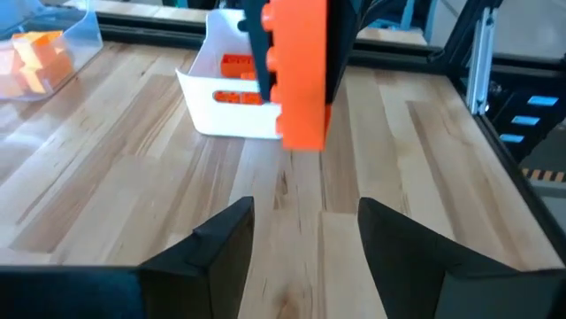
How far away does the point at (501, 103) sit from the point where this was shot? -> About 51.7 cm
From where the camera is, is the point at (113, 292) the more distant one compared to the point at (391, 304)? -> No
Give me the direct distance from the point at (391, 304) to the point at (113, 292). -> About 7.5 cm
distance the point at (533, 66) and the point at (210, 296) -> About 66.6 cm
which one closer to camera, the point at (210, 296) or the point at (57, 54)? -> The point at (210, 296)
